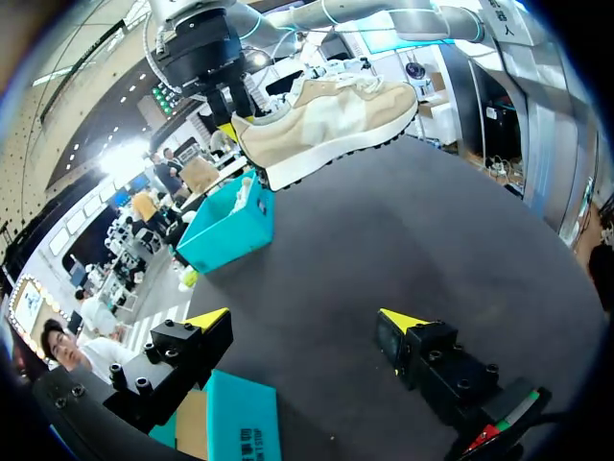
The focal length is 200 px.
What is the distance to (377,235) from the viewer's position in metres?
0.427

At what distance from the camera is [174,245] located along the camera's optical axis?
1455 mm

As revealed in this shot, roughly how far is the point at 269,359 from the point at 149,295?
148.71 inches

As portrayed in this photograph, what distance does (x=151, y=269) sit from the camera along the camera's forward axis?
3.670 m

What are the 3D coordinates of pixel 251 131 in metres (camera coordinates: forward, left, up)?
(0.223, 0.066, 0.130)

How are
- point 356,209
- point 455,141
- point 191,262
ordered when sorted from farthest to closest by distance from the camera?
point 455,141, point 191,262, point 356,209

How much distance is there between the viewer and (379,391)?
21.0cm

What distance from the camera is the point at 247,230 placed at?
564 mm

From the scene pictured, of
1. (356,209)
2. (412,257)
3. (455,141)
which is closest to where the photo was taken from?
(412,257)

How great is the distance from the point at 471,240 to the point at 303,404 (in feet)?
1.365

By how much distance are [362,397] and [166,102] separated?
820.6 cm

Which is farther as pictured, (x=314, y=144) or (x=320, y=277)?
(x=320, y=277)

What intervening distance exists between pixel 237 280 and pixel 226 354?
0.220 m

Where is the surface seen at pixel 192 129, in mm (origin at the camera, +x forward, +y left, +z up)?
(5665, 3983, 3760)

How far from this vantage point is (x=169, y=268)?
305.5 cm

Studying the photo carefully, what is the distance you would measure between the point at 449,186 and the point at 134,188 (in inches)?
273.54

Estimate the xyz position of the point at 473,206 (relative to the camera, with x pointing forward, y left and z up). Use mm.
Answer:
(337, -379, 64)

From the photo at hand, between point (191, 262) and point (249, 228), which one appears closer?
point (249, 228)

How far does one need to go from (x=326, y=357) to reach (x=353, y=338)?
0.178 feet

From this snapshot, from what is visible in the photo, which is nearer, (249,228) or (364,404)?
(364,404)

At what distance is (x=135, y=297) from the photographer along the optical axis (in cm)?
307.4

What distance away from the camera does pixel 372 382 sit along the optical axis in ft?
0.737

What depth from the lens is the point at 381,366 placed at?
23.8 cm
